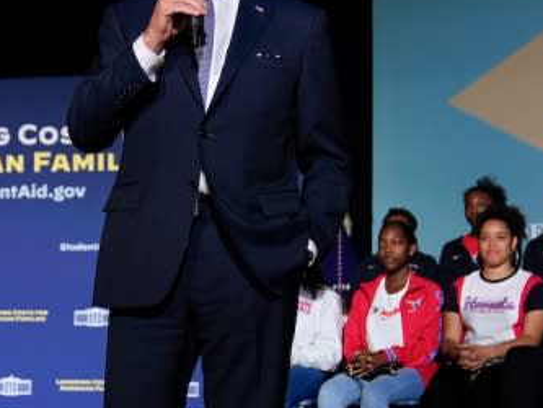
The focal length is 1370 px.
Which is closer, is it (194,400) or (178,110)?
(178,110)

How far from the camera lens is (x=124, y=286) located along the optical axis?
6.09 feet

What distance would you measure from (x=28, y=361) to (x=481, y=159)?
93.6 inches

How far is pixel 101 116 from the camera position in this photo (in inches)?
73.5

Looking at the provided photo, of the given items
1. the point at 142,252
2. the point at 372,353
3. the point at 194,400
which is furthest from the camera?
the point at 194,400

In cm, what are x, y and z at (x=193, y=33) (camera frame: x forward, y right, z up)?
(187, -11, 23)

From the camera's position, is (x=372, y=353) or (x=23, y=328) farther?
(x=23, y=328)

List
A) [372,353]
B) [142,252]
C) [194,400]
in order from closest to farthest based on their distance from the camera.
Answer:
[142,252] < [372,353] < [194,400]

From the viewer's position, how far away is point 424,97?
21.5 feet

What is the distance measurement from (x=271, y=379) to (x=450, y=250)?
13.3ft

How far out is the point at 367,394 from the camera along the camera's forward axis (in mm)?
4645

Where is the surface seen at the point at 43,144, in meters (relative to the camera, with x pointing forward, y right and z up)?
(6.80, -1.15, 0.30)

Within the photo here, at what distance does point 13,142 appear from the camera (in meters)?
6.84

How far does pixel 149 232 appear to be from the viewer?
1.87 metres

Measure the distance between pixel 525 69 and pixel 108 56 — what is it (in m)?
4.70

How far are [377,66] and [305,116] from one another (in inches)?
185

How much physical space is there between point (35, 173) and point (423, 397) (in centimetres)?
281

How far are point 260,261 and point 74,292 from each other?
485 cm

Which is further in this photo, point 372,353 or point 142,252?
point 372,353

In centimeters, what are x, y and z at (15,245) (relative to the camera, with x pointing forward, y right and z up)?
(674, -128, -21)

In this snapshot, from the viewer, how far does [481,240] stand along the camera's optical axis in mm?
4770

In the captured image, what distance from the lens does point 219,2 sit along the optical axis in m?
1.99

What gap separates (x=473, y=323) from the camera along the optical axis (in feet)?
15.5
